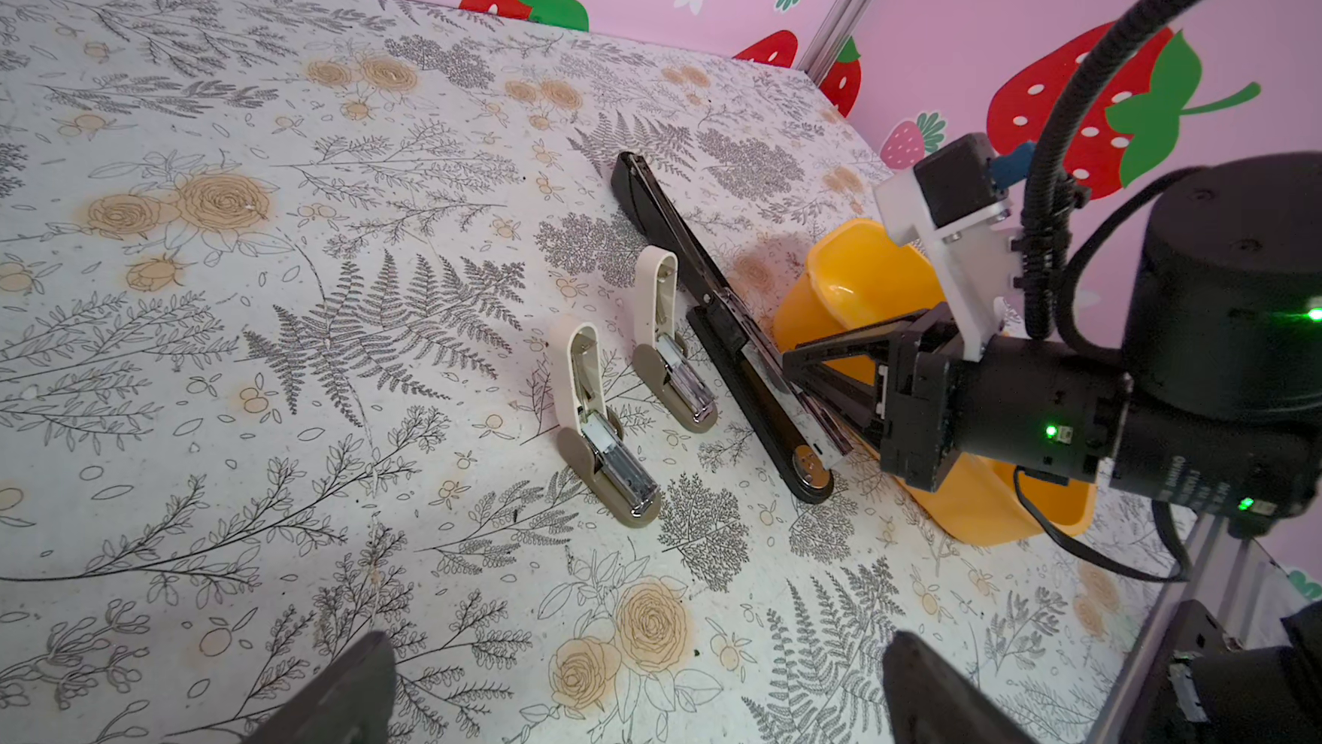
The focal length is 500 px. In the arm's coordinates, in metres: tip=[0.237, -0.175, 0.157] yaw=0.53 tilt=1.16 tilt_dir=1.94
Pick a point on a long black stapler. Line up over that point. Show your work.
Long black stapler: at (807, 443)
Going straight down, the gripper lands at: (509, 735)
Gap right in the picture ≈ 0.173 m
Gap up in the picture ≈ 0.153 m
Picture right, in the arm's axes = (cos(yaw), sin(yaw)) = (cos(0.53), sin(0.53)) = (0.863, 0.506)
Picture up, in the arm's axes = (-sin(yaw), cos(yaw)) = (-0.506, 0.863)
Move = gap right × picture right + gap up × picture up = 0.173 × (0.863, 0.506) + 0.153 × (-0.506, 0.863) = (0.072, 0.220) m
Goal = tip + move = (0.237, -0.175) + (0.072, 0.220) = (0.309, 0.045) m
Distance to move = √(0.072² + 0.220²) = 0.231 m
Lined up to begin with (within 0.02 m)? 0.231 ≥ 0.02, so no
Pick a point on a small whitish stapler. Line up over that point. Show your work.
Small whitish stapler: at (661, 361)
Going straight down, the gripper lands at: (509, 735)
Gap right in the picture ≈ 0.062 m
Gap up in the picture ≈ 0.178 m
Picture right, in the arm's axes = (cos(yaw), sin(yaw)) = (cos(0.53), sin(0.53)) = (0.863, 0.506)
Picture up, in the arm's axes = (-sin(yaw), cos(yaw)) = (-0.506, 0.863)
Move = gap right × picture right + gap up × picture up = 0.062 × (0.863, 0.506) + 0.178 × (-0.506, 0.863) = (-0.037, 0.185) m
Goal = tip + move = (0.237, -0.175) + (-0.037, 0.185) = (0.200, 0.010) m
Distance to move = √((-0.037)² + 0.185²) = 0.189 m
Lined up to begin with (within 0.02 m)? 0.189 ≥ 0.02, so no
